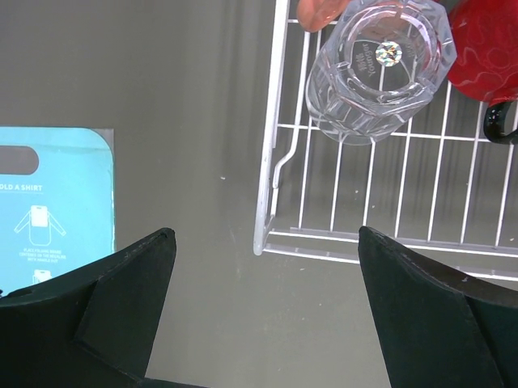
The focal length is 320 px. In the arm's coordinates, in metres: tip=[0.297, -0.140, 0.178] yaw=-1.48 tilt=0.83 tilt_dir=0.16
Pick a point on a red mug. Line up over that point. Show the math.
Red mug: at (484, 24)
Going straight down, the gripper lands at: (279, 206)
Error right in the picture ≈ 0.127 m
Error up in the picture ≈ 0.119 m
Picture right, in the arm's axes = (cos(yaw), sin(yaw)) = (cos(-1.48), sin(-1.48)) = (0.091, -0.996)
Picture up, in the arm's axes = (-sin(yaw), cos(yaw)) = (0.996, 0.091)
Move = error right × picture right + error up × picture up = 0.127 × (0.091, -0.996) + 0.119 × (0.996, 0.091) = (0.130, -0.116) m
Goal = tip + move = (0.297, -0.140) + (0.130, -0.116) = (0.427, -0.256) m
Distance to move = √(0.130² + (-0.116)²) = 0.174 m
Lined up already (within 0.02 m)? 0.174 ≥ 0.02, so no
